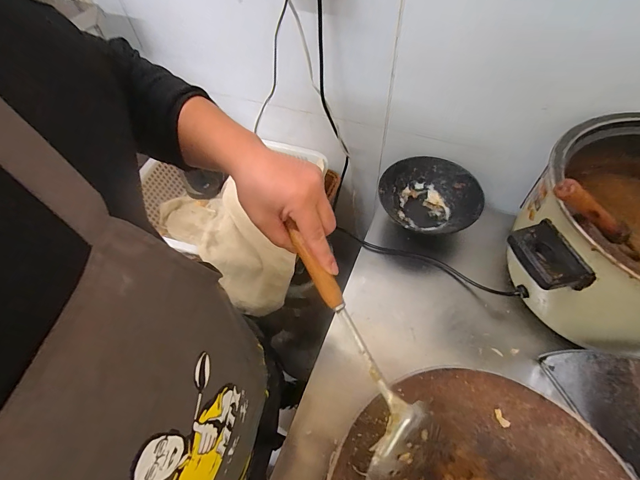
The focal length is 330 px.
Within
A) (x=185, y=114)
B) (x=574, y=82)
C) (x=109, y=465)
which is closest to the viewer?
(x=109, y=465)

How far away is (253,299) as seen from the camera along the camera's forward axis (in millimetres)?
621

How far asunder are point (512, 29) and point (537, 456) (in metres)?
0.59

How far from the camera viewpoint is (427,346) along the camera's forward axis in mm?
560

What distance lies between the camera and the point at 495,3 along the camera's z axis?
1.529 ft

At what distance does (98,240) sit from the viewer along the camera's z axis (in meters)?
0.20

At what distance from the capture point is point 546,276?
40.8 centimetres

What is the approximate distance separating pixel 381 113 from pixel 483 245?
34.9 cm

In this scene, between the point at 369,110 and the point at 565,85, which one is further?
the point at 369,110

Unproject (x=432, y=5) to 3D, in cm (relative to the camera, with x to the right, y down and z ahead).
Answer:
(16.9, -35.3, 50.0)

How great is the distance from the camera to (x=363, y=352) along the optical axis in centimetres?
34.8

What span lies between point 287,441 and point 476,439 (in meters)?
0.27

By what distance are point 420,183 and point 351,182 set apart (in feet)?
0.67

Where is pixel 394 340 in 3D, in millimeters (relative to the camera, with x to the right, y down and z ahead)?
(125, 169, 559)

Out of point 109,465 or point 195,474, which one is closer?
point 109,465

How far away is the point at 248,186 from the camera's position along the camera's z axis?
33.4cm

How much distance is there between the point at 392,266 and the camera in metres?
0.65

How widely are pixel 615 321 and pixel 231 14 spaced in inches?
30.94

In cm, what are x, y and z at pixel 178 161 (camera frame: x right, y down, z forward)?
(-16.9, -9.3, 39.4)

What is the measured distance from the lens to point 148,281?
23.4cm

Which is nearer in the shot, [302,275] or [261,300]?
[261,300]

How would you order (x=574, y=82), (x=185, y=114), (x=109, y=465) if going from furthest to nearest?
(x=574, y=82) > (x=185, y=114) > (x=109, y=465)

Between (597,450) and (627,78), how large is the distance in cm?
51.6
